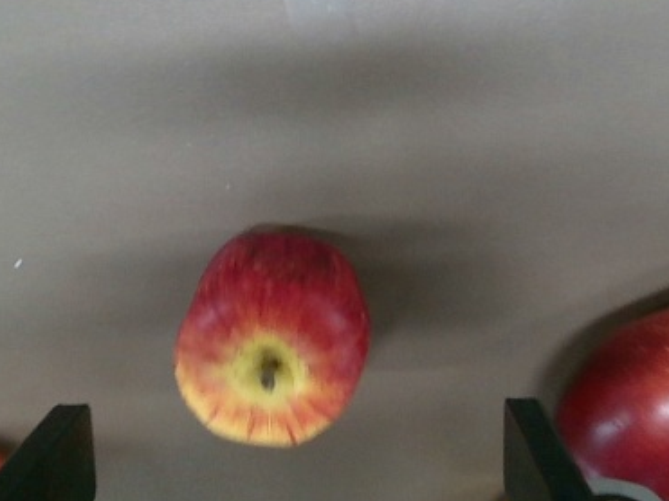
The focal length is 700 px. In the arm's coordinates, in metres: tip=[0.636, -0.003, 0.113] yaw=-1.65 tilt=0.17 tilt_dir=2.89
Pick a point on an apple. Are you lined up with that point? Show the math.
Apple: pixel (273, 334)
Going straight down, the gripper lands at: (321, 284)
Error right in the image ≈ -0.015 m
Error up in the image ≈ -0.011 m
Image right, in the arm's axes = (cos(yaw), sin(yaw)) = (cos(-1.65), sin(-1.65)) = (-0.079, -0.997)
Image up, in the arm's axes = (-sin(yaw), cos(yaw)) = (0.997, -0.079)
Move = error right × image right + error up × image up = -0.015 × (-0.079, -0.997) + (-0.011) × (0.997, -0.079) = (-0.010, 0.016) m
New position = tip + move = (0.636, -0.003) + (-0.010, 0.016) = (0.626, 0.013) m
Distance to move = √((-0.010)² + 0.016²) = 0.019 m
Lined up (within 0.02 m)? 0.019 < 0.02, so yes
